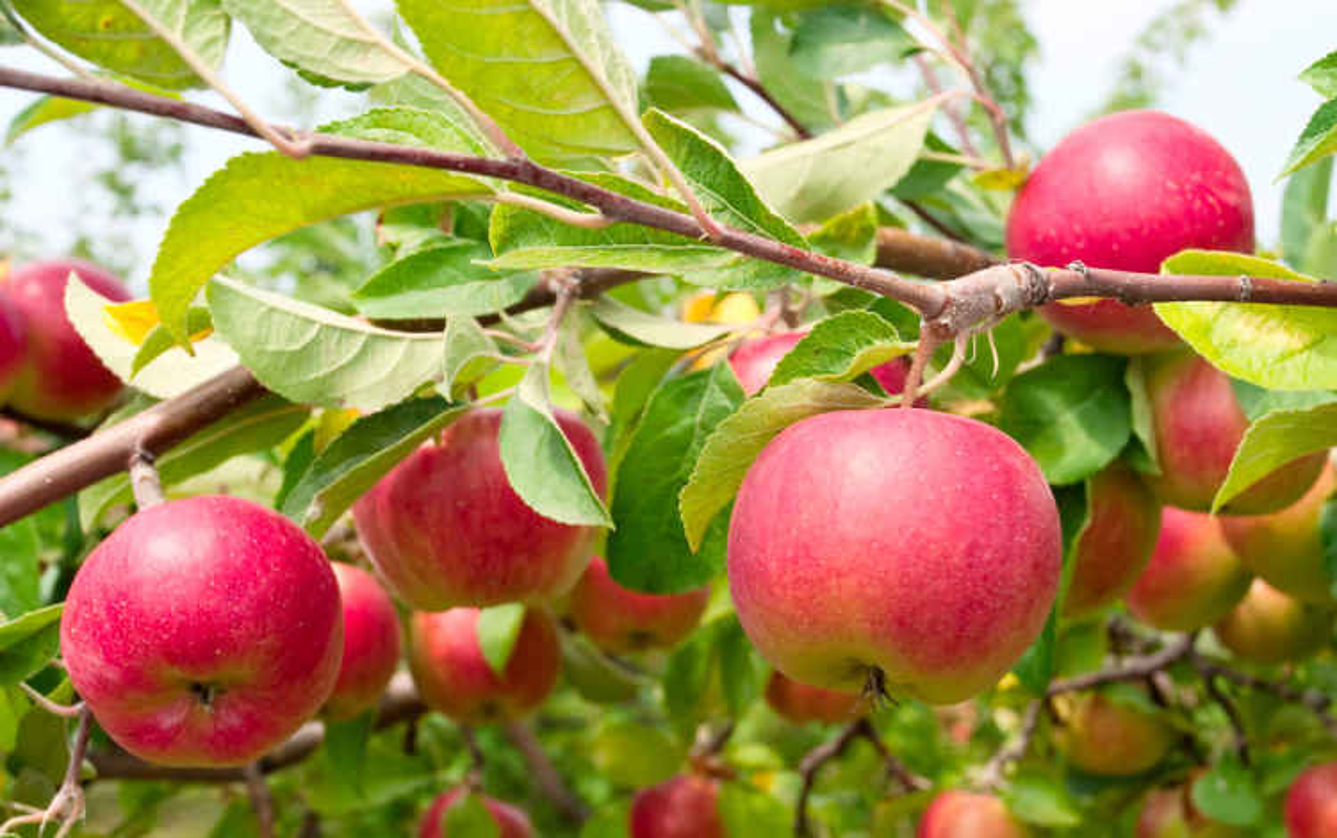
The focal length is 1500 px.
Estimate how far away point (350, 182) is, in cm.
33.2
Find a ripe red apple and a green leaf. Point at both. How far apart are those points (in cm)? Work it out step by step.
Ripe red apple: at (894, 553), depth ≈ 35.3 cm
Green leaf: at (298, 198), depth ≈ 33.3 cm
Offset across the image ≈ 15.8 cm
Depth offset = 35.3 - 33.3 = 2.0 cm
Total distance = sqrt(offset across the image^2 + depth offset^2) = sqrt(15.8^2 + 2.0^2) = 15.9 cm
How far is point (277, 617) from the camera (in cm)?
41.3
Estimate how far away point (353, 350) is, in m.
0.459
